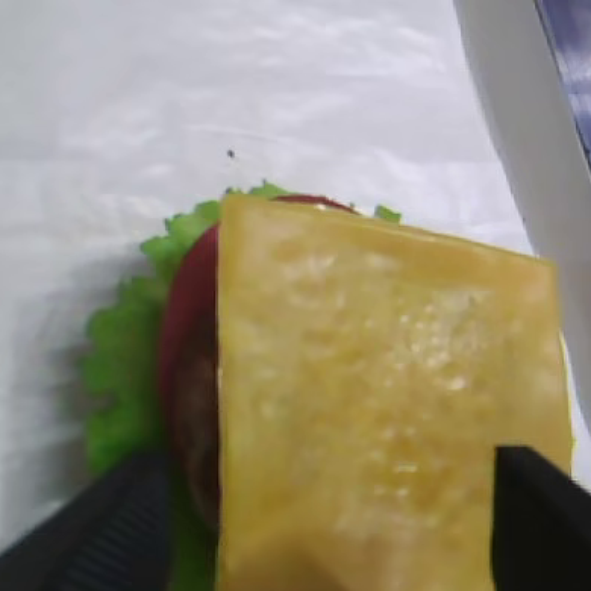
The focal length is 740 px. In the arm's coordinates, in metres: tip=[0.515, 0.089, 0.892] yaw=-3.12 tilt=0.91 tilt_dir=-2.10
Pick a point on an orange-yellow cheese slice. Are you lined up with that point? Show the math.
Orange-yellow cheese slice: pixel (391, 352)
Going straight down, the gripper lands at: (277, 512)
Offset right in the picture ≈ 0.025 m
Offset up in the picture ≈ 0.034 m
Picture right, in the arm's axes = (cos(yaw), sin(yaw)) = (cos(-3.12), sin(-3.12)) = (-1.000, -0.022)
Picture up, in the arm's axes = (-sin(yaw), cos(yaw)) = (0.022, -1.000)
Move = offset right × picture right + offset up × picture up = 0.025 × (-1.000, -0.022) + 0.034 × (0.022, -1.000) = (-0.024, -0.035) m
Goal = tip + move = (0.515, 0.089) + (-0.024, -0.035) = (0.491, 0.054) m
Length of the move = √((-0.024)² + (-0.035)²) = 0.042 m
Lined up (within 0.02 m)? 0.042 ≥ 0.02, so no
